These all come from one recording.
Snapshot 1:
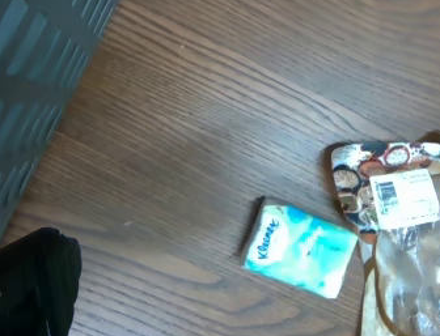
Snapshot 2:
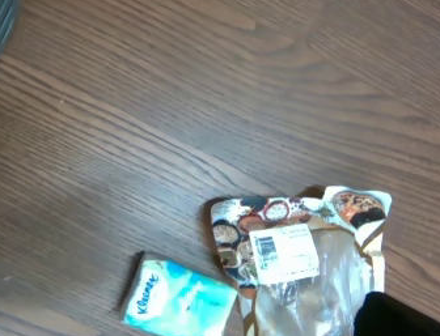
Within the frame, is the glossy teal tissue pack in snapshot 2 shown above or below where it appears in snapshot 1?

below

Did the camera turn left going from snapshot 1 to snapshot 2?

no

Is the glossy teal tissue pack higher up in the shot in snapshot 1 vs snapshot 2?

yes

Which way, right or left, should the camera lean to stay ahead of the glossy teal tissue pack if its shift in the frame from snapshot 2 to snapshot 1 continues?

right

